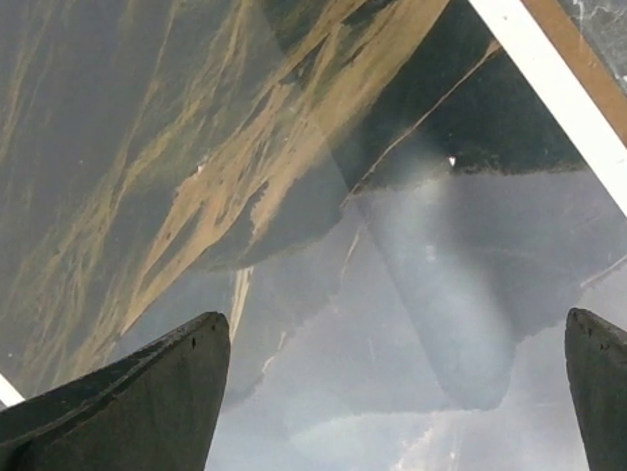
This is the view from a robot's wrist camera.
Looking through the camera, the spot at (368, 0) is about 7.7 inches away.
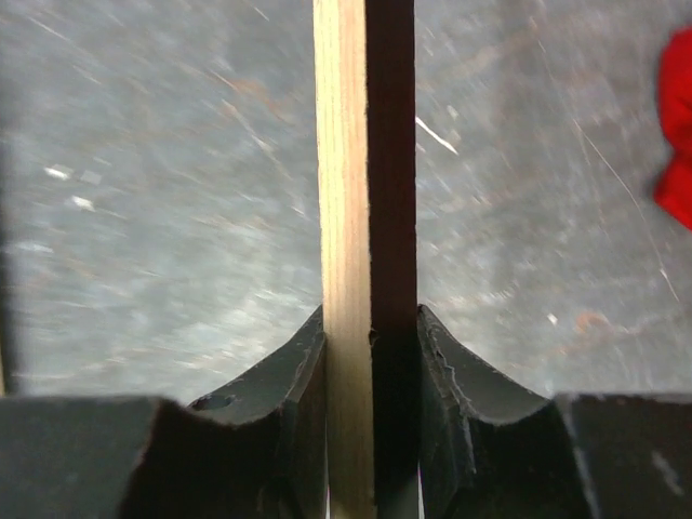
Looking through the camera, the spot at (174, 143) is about 11.9 inches away.
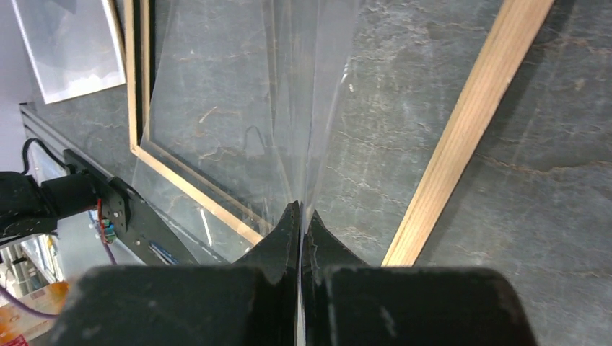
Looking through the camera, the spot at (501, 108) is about 6.5 inches away.
